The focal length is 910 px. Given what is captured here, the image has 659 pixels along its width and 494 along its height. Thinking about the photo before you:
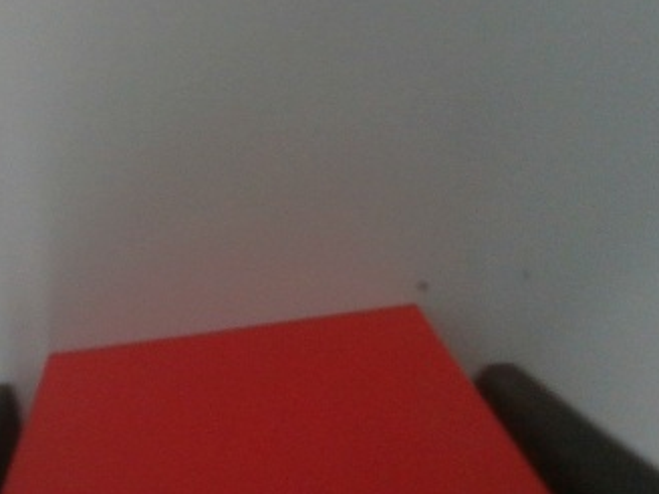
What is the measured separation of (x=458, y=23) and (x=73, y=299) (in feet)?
0.19

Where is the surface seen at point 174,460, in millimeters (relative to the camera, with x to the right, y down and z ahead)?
(-16, 22, 95)

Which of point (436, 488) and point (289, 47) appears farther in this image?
point (289, 47)

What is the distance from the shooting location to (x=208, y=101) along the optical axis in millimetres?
111

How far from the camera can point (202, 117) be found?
0.11 metres

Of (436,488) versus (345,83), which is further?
(345,83)

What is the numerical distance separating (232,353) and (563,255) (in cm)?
4.5

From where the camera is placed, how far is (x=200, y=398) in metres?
0.10

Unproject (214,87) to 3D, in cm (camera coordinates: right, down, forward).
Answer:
(-1.4, -2.0, 11.1)

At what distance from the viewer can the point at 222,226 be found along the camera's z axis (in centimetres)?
11.5

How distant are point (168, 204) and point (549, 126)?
0.160ft

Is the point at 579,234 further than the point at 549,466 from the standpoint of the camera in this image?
Yes

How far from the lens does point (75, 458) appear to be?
0.313ft

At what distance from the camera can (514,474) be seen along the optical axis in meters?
0.09

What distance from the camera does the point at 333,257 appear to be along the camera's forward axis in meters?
0.12

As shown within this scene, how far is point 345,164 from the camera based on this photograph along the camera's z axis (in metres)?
0.12

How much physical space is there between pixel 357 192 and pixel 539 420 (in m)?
0.04

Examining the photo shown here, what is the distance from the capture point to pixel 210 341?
4.64 inches

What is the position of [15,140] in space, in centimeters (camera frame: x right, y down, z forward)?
(-3.8, -1.3, 10.8)

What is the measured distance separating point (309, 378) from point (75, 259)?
0.108 feet

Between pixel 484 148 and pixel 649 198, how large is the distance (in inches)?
0.89
